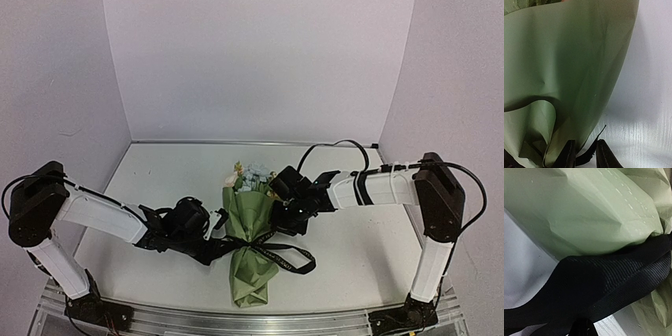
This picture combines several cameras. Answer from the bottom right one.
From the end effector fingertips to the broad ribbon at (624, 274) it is 52 mm.
